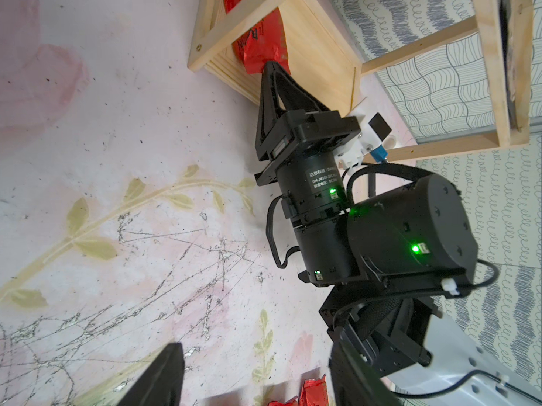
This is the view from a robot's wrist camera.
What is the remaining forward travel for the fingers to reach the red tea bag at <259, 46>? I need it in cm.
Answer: Roughly 22.7 centimetres
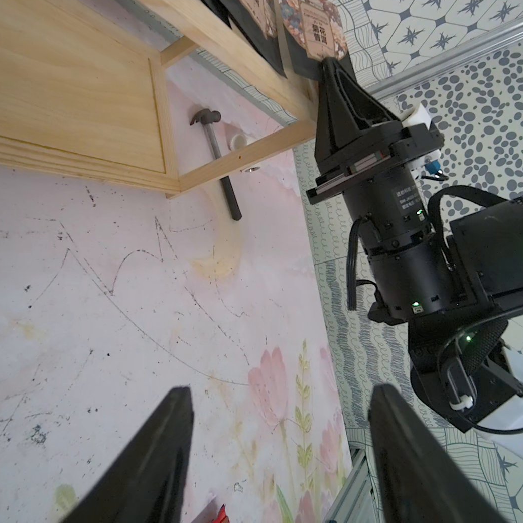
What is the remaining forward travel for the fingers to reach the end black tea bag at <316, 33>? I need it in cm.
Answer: Roughly 25.7 centimetres
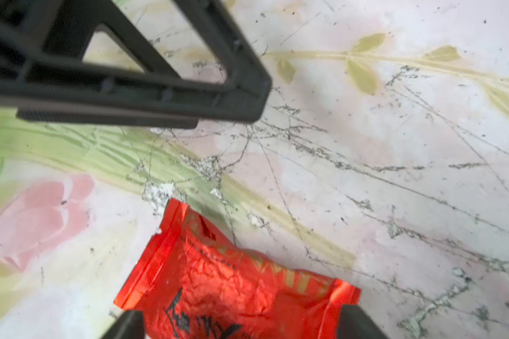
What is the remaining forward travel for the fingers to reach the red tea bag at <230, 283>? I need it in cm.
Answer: Roughly 2.3 centimetres
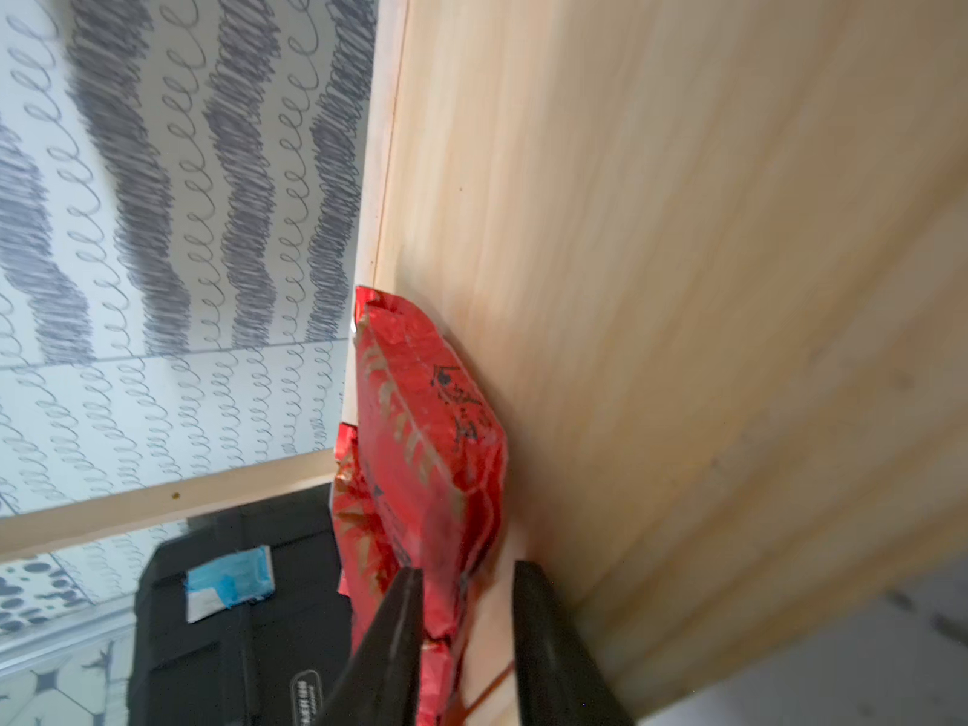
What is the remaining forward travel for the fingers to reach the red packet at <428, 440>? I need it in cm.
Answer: Roughly 0.8 centimetres
